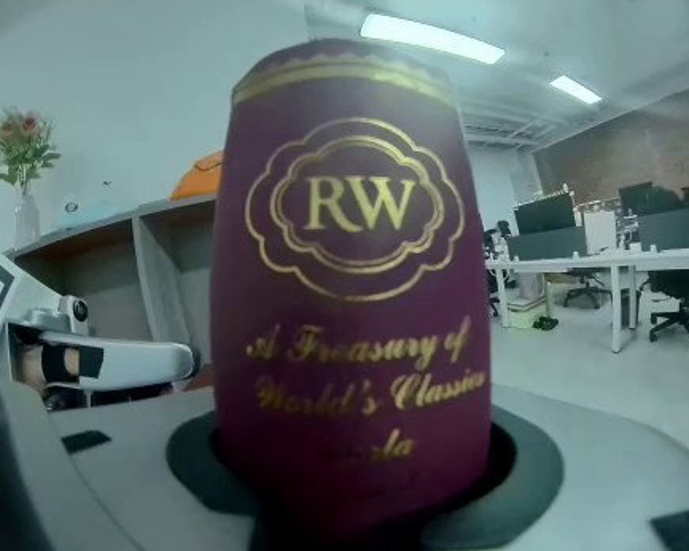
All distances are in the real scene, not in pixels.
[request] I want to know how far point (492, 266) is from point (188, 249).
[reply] 2.619 m.
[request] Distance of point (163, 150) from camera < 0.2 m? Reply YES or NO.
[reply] NO.
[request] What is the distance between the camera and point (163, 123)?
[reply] 0.403 m.
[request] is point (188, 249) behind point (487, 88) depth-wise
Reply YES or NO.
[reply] NO.
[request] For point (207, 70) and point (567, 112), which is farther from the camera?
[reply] Point (567, 112).
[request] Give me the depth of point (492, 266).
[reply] 2.264 m.
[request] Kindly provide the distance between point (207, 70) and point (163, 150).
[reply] 0.222 m.
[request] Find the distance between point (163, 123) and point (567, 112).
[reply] 5.138 m.
